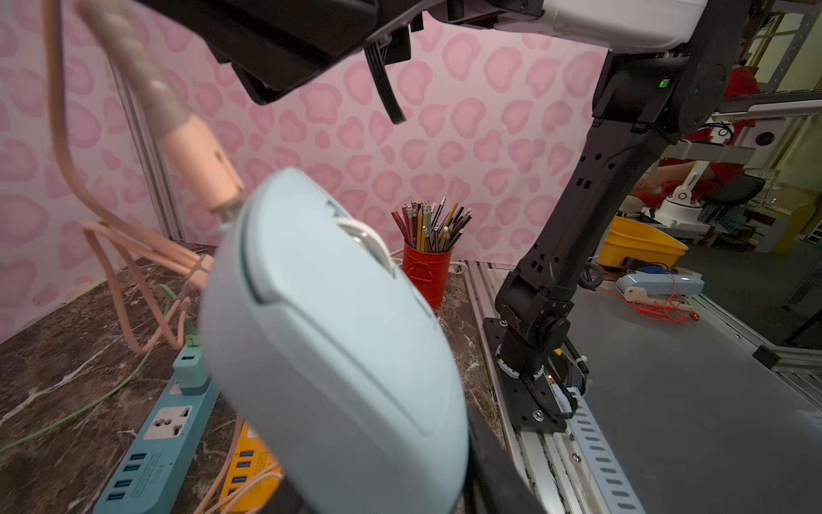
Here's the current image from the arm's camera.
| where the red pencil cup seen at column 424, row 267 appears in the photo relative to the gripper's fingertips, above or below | Above. |
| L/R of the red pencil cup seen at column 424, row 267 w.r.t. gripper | Right. |
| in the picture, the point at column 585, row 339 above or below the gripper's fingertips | Above. |
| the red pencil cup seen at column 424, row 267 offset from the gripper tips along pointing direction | 0.391 m. |
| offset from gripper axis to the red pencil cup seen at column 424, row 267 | Right by 0.041 m and down by 0.165 m. |
